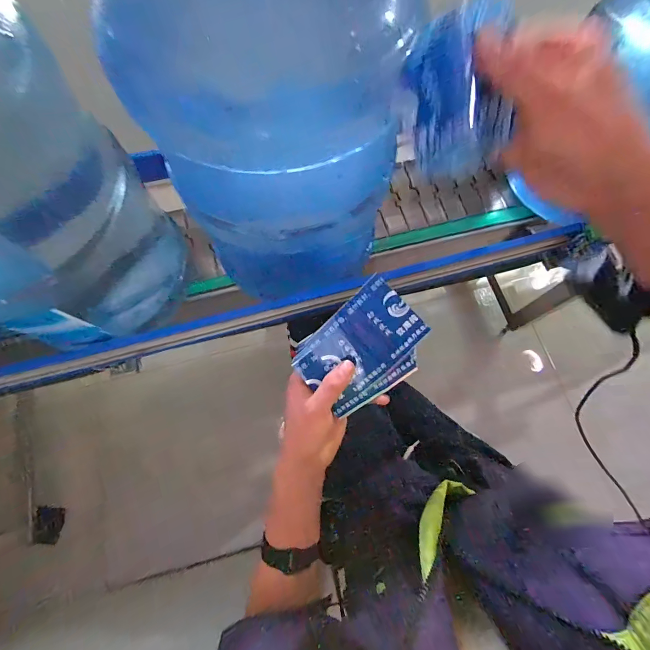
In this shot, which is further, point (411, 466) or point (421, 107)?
point (411, 466)

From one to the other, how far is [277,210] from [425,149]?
26.4 cm

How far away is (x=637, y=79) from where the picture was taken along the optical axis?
407 mm

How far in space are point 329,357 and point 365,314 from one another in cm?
5.4

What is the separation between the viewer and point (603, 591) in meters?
0.246

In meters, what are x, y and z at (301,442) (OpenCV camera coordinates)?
(-0.023, 0.114, 0.323)

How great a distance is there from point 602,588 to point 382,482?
267 mm

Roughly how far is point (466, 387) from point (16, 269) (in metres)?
1.429

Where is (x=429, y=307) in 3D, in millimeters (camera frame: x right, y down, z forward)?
(462, -76, 1462)

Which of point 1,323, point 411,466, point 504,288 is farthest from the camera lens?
point 504,288

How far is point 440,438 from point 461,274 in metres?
0.281

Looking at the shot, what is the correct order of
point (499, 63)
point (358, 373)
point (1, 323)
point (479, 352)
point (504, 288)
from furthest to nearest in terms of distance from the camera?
1. point (479, 352)
2. point (504, 288)
3. point (1, 323)
4. point (358, 373)
5. point (499, 63)

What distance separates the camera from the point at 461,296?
1359mm

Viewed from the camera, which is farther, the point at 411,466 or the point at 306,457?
the point at 411,466

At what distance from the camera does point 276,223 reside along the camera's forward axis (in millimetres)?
490

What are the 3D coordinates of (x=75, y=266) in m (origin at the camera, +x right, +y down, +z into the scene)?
(-0.336, -0.079, 0.448)

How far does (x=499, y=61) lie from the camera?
0.640 feet

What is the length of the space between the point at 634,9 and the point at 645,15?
22 mm

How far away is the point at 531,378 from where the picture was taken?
1195 millimetres

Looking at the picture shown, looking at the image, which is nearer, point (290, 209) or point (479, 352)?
point (290, 209)

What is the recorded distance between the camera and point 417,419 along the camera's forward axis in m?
0.574

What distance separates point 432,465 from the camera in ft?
1.703

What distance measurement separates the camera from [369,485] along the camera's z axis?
46.7cm
